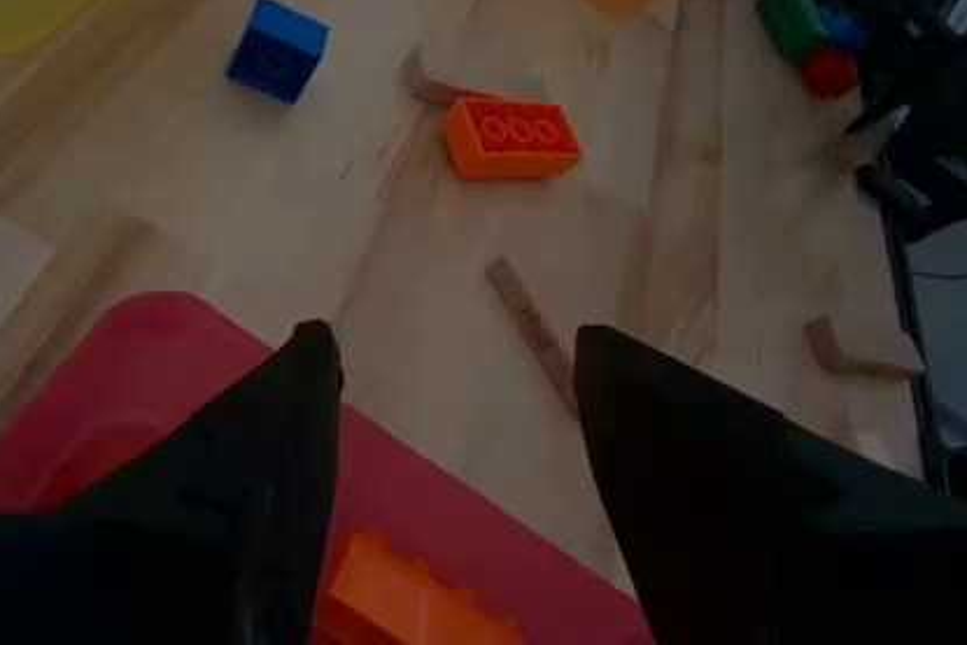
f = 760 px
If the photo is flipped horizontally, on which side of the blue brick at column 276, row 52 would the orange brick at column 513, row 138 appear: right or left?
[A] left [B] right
[A]
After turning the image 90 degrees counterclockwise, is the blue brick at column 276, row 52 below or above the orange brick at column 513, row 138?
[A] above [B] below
[B]
